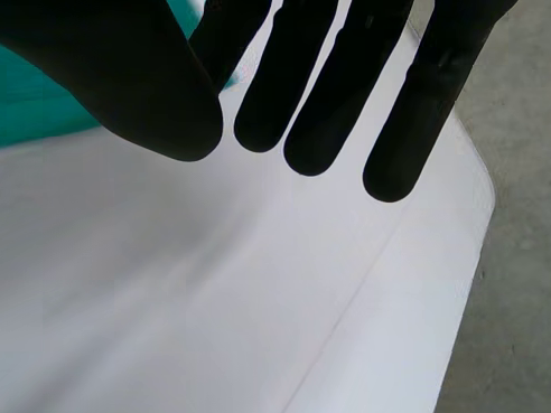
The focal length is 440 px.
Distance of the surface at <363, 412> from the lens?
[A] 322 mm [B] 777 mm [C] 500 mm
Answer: [A] 322 mm
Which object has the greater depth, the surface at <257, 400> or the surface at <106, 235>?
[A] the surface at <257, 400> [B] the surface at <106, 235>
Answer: [A] the surface at <257, 400>
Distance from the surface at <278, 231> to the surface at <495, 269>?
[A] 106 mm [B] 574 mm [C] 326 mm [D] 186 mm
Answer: [B] 574 mm
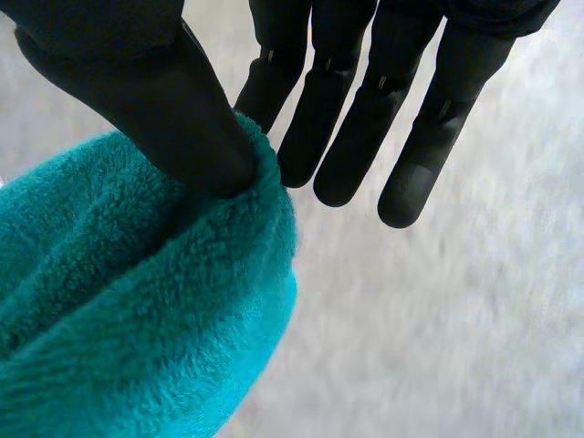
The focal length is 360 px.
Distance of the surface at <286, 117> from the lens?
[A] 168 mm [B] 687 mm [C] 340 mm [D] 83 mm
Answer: [B] 687 mm
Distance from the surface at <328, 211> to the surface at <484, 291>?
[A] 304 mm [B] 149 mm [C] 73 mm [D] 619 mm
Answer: [A] 304 mm
